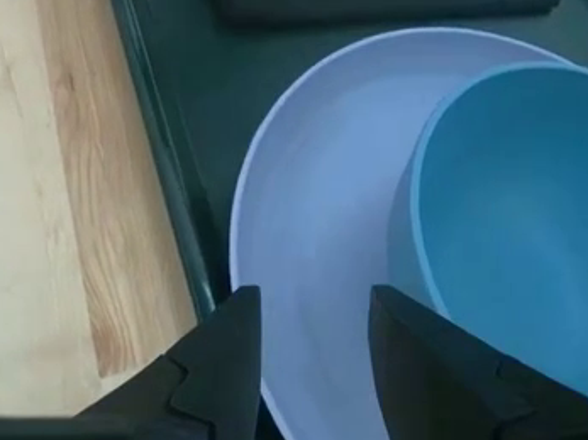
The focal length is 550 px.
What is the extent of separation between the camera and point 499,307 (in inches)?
10.34

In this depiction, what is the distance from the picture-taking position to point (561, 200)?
0.27 metres

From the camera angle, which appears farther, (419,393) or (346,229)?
(346,229)

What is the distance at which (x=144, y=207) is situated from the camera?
24.3cm

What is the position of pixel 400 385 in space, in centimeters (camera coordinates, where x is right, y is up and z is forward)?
(1.7, -2.6, 8.8)

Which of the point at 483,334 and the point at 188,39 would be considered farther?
the point at 188,39

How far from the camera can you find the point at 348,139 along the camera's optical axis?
0.892 ft

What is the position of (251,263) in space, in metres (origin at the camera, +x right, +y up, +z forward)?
(-0.018, -0.018, 0.226)

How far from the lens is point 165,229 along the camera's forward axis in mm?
241

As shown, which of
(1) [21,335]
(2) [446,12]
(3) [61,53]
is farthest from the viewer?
(2) [446,12]

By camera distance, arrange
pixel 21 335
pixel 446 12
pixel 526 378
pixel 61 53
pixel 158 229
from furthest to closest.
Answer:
pixel 446 12 > pixel 61 53 > pixel 158 229 > pixel 21 335 > pixel 526 378

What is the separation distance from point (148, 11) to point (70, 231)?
0.13 m

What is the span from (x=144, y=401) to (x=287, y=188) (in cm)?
19.2

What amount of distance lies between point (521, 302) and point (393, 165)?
0.293 ft

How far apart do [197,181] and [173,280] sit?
0.05 m

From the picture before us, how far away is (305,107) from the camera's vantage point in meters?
0.25

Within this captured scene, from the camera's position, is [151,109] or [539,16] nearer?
[151,109]

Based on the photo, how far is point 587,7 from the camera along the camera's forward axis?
0.39 metres

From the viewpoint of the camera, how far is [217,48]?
288 mm

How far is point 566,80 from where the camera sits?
0.752 ft

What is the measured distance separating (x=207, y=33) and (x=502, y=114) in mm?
155

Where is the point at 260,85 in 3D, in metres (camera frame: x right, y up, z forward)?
(-0.018, 0.070, 0.286)

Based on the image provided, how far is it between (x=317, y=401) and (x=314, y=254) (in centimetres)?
6.3
